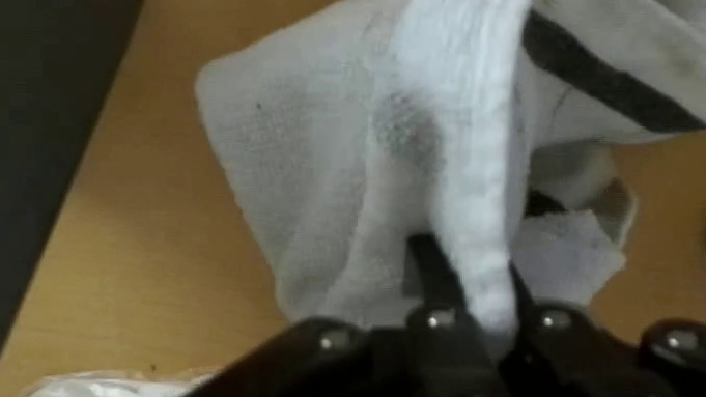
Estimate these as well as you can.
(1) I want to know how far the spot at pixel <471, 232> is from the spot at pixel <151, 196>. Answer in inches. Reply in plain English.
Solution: The segment joining the spot at pixel <471, 232> and the spot at pixel <151, 196> has a length of 9.1 inches.
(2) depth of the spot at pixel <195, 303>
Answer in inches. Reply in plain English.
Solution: The spot at pixel <195, 303> appears at a camera distance of 15.4 inches.
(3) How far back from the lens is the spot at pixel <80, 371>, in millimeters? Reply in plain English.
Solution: The distance between the lens and the spot at pixel <80, 371> is 432 millimeters.
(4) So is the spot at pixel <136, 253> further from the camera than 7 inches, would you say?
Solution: yes
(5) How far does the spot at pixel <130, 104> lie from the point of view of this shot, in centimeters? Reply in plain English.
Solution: Measured from the camera, the spot at pixel <130, 104> is 31.3 centimeters away.
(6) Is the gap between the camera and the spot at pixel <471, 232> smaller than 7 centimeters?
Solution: no
